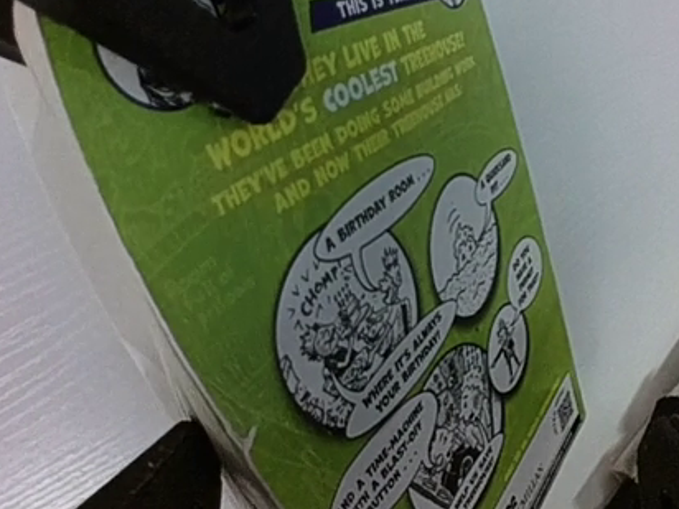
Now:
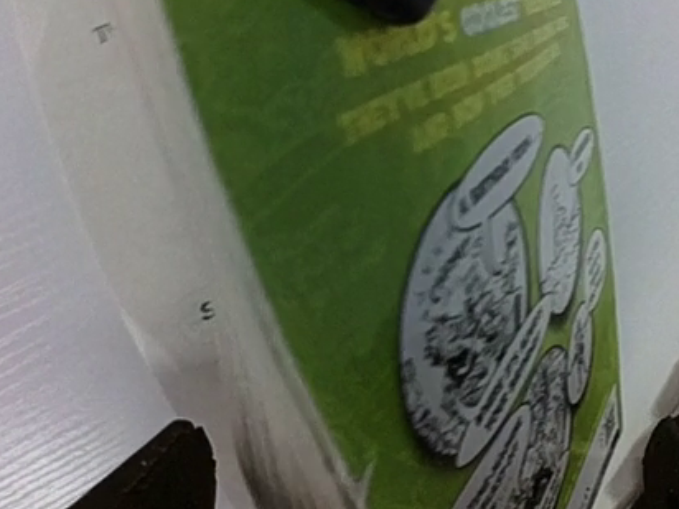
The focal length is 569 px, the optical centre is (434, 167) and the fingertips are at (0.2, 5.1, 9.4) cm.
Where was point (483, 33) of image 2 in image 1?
[349, 105]
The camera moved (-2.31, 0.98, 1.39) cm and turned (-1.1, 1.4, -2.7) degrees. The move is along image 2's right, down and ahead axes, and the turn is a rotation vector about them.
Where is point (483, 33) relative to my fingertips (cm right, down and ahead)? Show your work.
In image 1: (349, 105)
Lens distortion: small
Corrected for the turn = (349, 105) rotated by (1.1, -1.4, 2.7) degrees = (338, 89)
Disparity in x = 338 − 483 = -145 px
Pixels from centre = 338 − 434 = -96 px
Depth = (focal length × move right − pixels from centre × move ahead) / disparity = (569 × (-2.31) − (-96) × 1.39) / (-145) = (-1314.39 − (-133.44)) / (-145) = -1180.95 / (-145) = 8.1 cm
Right of the camera = (x − centre x) × depth / focal length = (483 − 434) × 8.1 / 569 = 0.7 cm
Down from the camera = (y − centre y) × depth / focal length = (33 − 167) × 8.1 / 569 = -1.9 cm
From the fingertips = (right, down, depth) − fingertips = (0.7, -1.9, 8.1) − (0.2, 5.1, 9.4) = (0.5, -7.0, -1.3) cm
Would closing now pinch that exact spot? no
